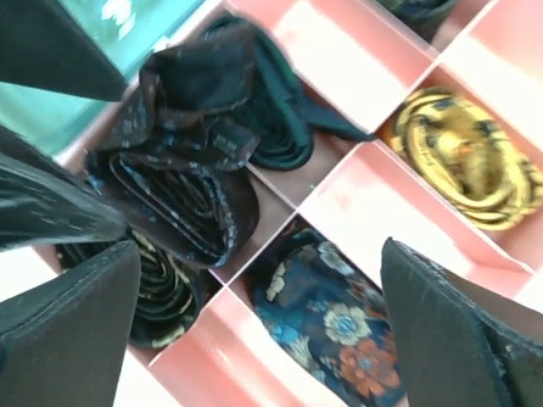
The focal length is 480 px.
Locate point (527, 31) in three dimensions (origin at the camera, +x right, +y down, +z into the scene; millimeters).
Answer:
(156, -105, 290)

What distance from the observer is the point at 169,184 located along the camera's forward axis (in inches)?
11.37

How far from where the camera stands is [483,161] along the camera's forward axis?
0.27 m

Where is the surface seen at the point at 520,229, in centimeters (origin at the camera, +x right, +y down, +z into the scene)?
(15.2, 1.6, 29.5)

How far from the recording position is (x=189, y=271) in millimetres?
271

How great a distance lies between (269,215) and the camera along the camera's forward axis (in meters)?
0.31

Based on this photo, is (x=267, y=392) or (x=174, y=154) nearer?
(x=174, y=154)

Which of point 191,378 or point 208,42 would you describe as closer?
point 208,42

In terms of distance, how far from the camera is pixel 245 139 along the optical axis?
27.2 cm

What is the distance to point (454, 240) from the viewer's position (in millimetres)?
323

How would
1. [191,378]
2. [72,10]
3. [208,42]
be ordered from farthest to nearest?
1. [72,10]
2. [191,378]
3. [208,42]

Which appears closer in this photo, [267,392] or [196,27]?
[196,27]

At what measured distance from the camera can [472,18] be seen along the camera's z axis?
11.58 inches

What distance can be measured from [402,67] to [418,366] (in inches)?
9.43

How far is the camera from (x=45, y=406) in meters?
0.09

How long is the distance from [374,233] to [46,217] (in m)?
0.23

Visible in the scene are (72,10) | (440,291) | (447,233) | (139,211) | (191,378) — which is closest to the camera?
(440,291)

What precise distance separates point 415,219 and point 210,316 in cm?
15.8

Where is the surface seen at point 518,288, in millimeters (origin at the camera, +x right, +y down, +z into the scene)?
(129, 44, 252)

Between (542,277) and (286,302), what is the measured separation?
0.14 metres

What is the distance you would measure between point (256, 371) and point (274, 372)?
0.01m

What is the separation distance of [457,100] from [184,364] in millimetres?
225

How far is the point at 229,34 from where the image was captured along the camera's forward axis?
0.22m
